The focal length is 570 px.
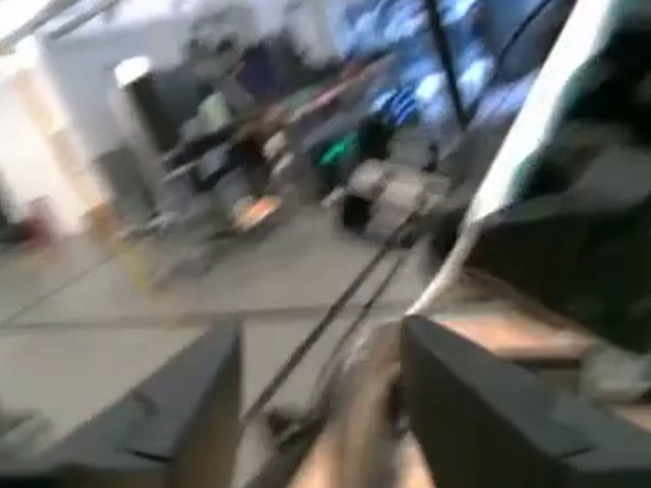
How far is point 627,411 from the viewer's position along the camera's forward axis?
57.1 cm

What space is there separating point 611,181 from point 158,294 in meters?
4.313

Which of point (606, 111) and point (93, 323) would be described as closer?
point (606, 111)

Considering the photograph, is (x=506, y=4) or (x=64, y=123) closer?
(x=506, y=4)

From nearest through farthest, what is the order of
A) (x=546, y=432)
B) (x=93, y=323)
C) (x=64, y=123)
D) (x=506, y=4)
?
(x=546, y=432), (x=506, y=4), (x=93, y=323), (x=64, y=123)

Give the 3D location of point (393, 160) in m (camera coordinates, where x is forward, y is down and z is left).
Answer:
(0.252, -0.036, -0.029)

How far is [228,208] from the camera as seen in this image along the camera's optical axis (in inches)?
182.98

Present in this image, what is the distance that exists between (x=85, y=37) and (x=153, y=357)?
3.223m

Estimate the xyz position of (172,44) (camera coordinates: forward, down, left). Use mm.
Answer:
(5073, -1835, 1413)

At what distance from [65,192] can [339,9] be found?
3.029 m

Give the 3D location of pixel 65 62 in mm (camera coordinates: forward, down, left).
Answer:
(4842, -1634, 2336)

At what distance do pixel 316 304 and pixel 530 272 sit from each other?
3.038m

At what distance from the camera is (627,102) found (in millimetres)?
212

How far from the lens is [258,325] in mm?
3168

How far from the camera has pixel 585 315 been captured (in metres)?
0.179

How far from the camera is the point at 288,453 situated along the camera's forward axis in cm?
64.9

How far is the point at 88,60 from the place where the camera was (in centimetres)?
489.8

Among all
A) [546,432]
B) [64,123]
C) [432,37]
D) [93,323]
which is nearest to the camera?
[546,432]

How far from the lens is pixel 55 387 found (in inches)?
126.36

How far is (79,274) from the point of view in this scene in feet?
17.305

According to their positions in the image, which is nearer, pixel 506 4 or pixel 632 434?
pixel 632 434

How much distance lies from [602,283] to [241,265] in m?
4.161

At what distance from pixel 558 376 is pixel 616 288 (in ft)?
1.608
